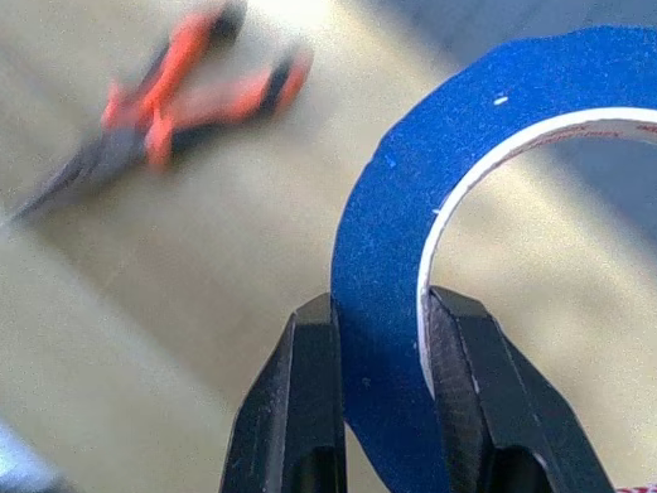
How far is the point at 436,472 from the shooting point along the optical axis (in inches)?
3.54

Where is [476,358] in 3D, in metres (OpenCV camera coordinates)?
(0.022, 0.017, 0.072)

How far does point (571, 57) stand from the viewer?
0.103 metres

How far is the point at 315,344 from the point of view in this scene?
3.06 inches

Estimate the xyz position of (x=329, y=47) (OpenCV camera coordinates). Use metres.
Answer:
(0.001, -0.111, 0.280)

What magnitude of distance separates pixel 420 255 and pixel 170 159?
167 mm

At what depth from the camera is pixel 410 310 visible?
96 millimetres

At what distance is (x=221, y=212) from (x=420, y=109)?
148 millimetres

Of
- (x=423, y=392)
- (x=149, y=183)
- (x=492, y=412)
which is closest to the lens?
(x=492, y=412)

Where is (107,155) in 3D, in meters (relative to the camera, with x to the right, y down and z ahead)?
(-0.101, -0.041, 0.229)

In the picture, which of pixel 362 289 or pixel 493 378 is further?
pixel 362 289

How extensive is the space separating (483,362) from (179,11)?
0.856ft

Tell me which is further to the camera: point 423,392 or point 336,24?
point 336,24

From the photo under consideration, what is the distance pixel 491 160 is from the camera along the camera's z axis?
0.329 feet

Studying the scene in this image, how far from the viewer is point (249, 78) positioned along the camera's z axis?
256 mm

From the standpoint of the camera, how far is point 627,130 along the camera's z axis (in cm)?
10.5

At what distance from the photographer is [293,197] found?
24.3 centimetres

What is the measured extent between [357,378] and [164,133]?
0.175 m

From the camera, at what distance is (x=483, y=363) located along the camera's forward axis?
7.1cm

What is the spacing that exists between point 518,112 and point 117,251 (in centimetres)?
18.0

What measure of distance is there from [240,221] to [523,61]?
0.157 metres

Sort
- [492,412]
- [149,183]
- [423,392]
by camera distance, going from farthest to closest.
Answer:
1. [149,183]
2. [423,392]
3. [492,412]

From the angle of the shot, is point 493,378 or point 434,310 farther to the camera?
point 434,310
